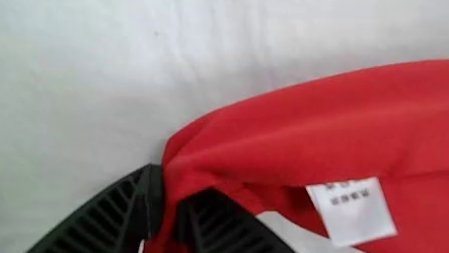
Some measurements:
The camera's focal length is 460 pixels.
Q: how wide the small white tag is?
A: 2 cm
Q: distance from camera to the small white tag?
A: 13 cm
